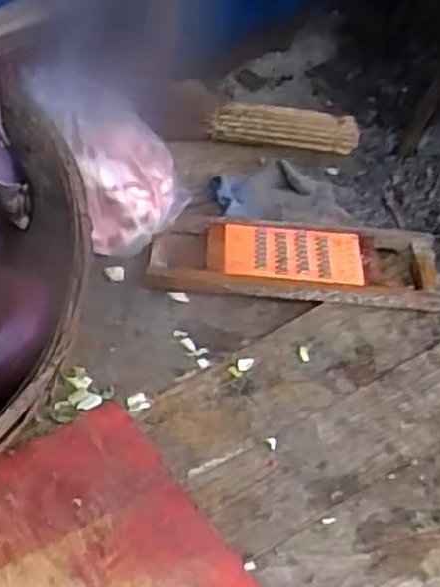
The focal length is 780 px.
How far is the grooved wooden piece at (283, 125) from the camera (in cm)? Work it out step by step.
Opposite edges: (209, 119), (359, 136)
Real size ≈ 17.1 cm
Size in the image = sqrt((359 - 209)^2 + (136 - 119)^2) = 151 px
Distance = focal length * real size / size in the image = 780 * 17.1 / 151 = 88.3 cm
